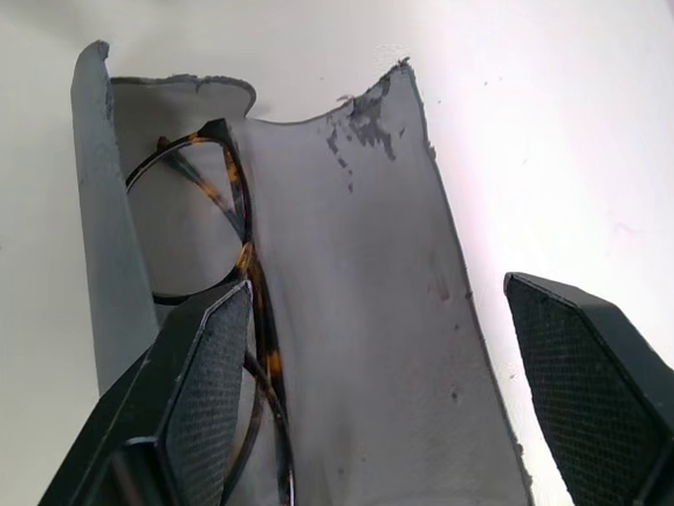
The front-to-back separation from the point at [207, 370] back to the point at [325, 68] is 4.8 in.
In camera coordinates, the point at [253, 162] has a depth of 6.7 in.
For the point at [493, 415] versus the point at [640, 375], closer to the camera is the point at [640, 375].
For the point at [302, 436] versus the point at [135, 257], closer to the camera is the point at [135, 257].
